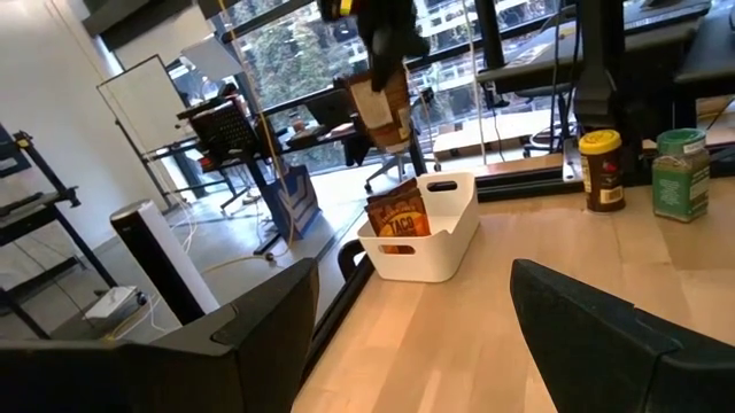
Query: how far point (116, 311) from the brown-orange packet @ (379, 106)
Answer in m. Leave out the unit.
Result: 2.96
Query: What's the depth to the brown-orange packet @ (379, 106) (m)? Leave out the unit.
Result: 0.47
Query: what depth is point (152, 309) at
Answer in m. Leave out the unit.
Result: 2.72
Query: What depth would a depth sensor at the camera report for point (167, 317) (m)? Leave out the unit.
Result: 2.54
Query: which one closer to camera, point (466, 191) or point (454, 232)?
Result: point (454, 232)
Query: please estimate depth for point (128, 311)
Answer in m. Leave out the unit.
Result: 2.72
